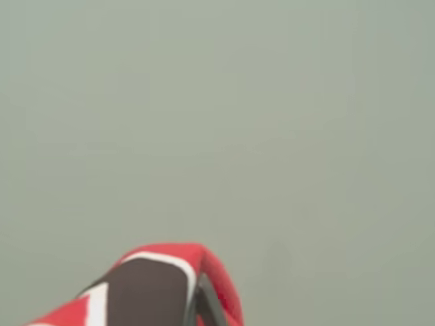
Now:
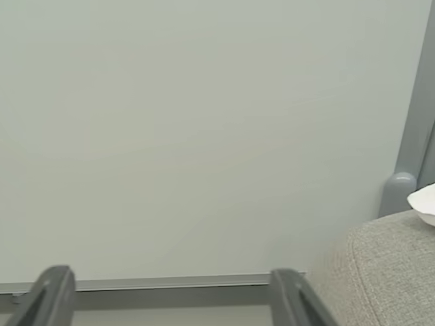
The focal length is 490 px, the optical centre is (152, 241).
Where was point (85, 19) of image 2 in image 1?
[267, 260]
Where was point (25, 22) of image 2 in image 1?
[211, 248]
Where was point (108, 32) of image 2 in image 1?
[285, 276]
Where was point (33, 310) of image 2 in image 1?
on the gripper
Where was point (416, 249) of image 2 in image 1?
out of view
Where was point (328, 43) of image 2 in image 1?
out of view
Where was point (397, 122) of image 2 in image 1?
out of view
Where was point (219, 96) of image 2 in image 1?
out of view
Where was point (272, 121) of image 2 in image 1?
out of view
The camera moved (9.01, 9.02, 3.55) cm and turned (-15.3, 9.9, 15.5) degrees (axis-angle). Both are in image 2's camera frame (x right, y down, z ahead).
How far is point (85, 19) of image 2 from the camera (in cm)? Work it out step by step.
Same point in image 1: (267, 260)
Lens distortion: small
Corrected for the turn = (267, 260) rotated by (15.3, -9.9, -15.5) degrees = (166, 109)
Shift in y = 109 - 19 = 90 px
Pixels from centre = 109 - 241 = -132 px
Depth = (focal length * move down - pixels from centre * move ahead) / shift = (490 * 9.02 - (-132) * 3.55) / 90 = (4419.8 - (-468.6)) / 90 = 4888.4 / 90 = 54.3 cm
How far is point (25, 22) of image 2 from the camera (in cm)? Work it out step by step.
Same point in image 1: (211, 248)
Lens distortion: small
Corrected for the turn = (211, 248) rotated by (15.3, -9.9, -15.5) degrees = (109, 111)
Shift in y = 111 - 22 = 89 px
Pixels from centre = 111 - 241 = -130 px
Depth = (focal length * move down - pixels from centre * move ahead) / shift = (490 * 9.02 - (-130) * 3.55) / 89 = (4419.8 - (-461.5)) / 89 = 4881.3 / 89 = 54.8 cm
